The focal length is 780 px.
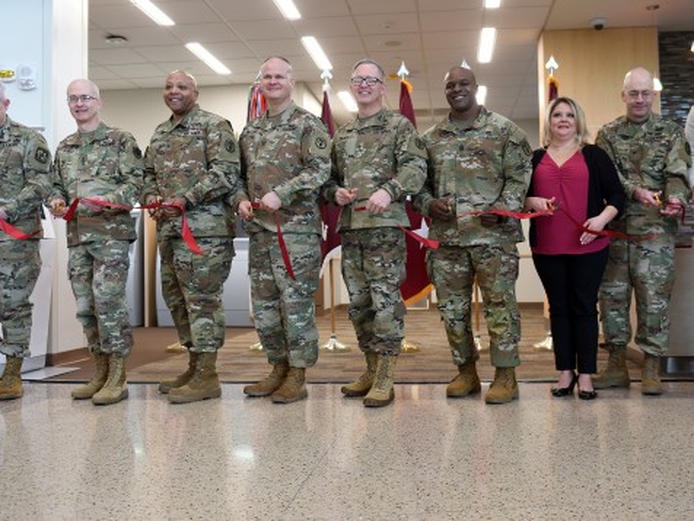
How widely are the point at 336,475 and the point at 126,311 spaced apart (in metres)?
1.95

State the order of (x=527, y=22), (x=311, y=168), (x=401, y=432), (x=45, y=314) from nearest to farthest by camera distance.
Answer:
(x=401, y=432) < (x=311, y=168) < (x=45, y=314) < (x=527, y=22)

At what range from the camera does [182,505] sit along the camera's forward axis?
7.17 ft

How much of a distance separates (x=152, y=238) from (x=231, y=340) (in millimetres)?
3304

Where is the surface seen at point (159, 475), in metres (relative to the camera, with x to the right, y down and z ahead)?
(-0.61, 0.69, 2.53)

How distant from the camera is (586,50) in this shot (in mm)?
9548

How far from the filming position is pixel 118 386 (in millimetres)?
4025

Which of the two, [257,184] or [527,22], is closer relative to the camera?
[257,184]

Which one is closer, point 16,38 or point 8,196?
point 8,196

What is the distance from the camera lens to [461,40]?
9.91 metres

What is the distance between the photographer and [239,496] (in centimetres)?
227

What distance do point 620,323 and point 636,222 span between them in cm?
52

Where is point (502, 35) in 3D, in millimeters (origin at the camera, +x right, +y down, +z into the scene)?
(1927, -2788, 9722)

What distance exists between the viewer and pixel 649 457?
267 cm

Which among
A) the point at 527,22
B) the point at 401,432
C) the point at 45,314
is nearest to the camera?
the point at 401,432

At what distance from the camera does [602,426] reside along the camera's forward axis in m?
3.18

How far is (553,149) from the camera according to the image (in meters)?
3.91

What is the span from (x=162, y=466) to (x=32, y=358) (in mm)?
3027

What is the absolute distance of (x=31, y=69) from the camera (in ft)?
18.3

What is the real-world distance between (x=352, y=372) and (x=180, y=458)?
2.45 m

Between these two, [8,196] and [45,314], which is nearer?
[8,196]

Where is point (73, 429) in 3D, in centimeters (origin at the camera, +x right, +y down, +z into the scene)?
(-115, 71, 329)

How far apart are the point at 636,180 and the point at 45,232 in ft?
12.5
